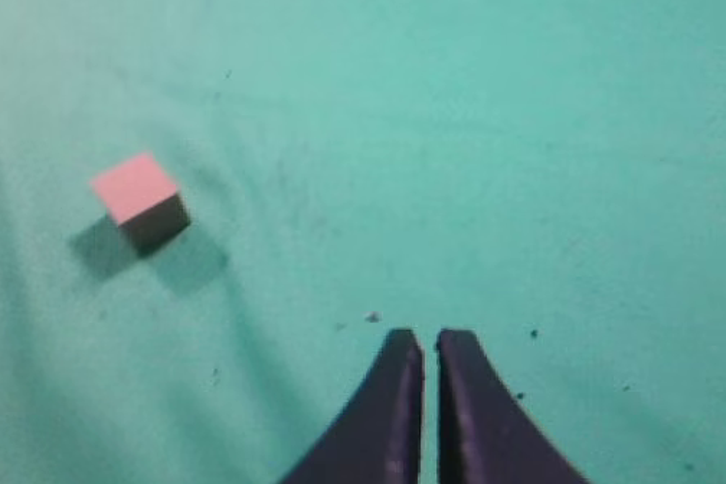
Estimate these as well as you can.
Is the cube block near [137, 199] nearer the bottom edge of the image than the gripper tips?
Nope.

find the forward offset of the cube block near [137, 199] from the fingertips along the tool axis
19.2 cm forward.

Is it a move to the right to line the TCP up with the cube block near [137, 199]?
nope

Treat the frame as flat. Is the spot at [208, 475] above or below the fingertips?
Below.

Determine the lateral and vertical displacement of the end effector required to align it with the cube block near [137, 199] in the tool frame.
12.6 cm left, 6.6 cm down.

